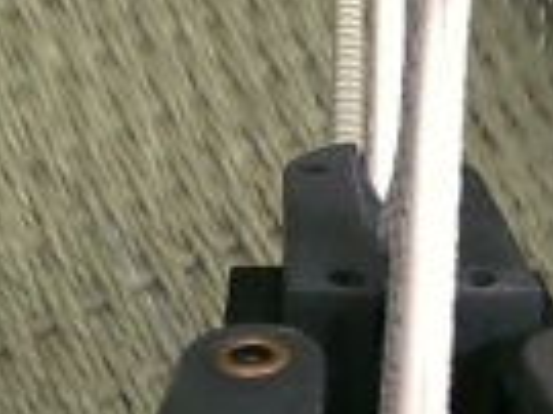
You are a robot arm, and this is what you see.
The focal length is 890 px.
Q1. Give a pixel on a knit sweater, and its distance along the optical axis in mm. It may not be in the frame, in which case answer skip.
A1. skip

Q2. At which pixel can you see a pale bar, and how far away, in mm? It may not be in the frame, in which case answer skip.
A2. <432, 145>, 80 millimetres

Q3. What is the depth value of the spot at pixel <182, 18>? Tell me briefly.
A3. Roughly 281 millimetres from the viewpoint.

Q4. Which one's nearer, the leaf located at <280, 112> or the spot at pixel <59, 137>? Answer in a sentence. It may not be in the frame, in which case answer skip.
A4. skip

